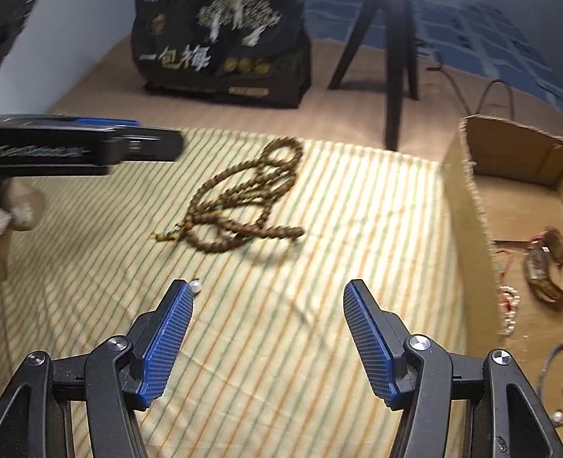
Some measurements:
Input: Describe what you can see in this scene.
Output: A coiled brown cord that looks braided or beaded lies on a light cloth, with a small white bead-like object near it. An open cardboard box holding some jewelry-like items is on the right, and a dark bag with pale printing stands at the back. Black gripper fingers reach in from the bottom of the view.
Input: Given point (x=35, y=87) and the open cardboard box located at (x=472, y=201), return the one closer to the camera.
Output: open cardboard box located at (x=472, y=201)
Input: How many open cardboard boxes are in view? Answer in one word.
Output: One
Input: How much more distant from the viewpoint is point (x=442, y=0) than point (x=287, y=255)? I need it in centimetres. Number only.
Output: 44.3
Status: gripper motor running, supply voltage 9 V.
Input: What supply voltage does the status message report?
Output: The reported supply voltage is 9 V.
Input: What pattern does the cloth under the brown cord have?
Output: The cloth has thin stripes running along it.
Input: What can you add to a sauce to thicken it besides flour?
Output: Cornstarch mixed with cold water
